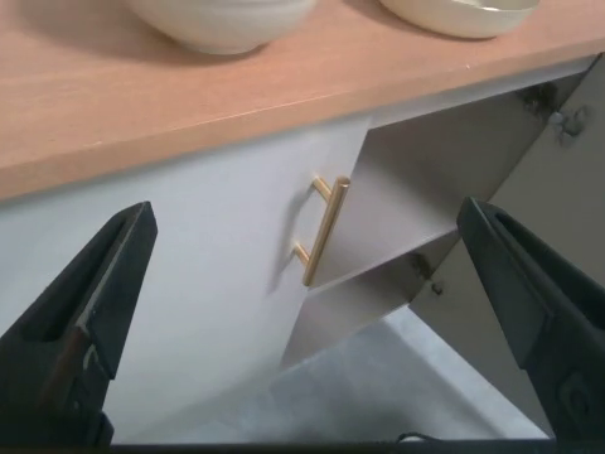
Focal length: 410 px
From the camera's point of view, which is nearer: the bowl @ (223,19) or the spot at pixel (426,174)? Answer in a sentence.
The bowl @ (223,19) sits closer.
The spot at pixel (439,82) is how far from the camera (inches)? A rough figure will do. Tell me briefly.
12 inches, roughly.
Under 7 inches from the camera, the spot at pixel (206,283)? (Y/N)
N
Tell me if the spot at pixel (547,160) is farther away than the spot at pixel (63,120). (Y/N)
Y
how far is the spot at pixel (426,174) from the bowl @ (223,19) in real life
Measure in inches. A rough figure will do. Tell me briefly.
Roughly 26 inches.
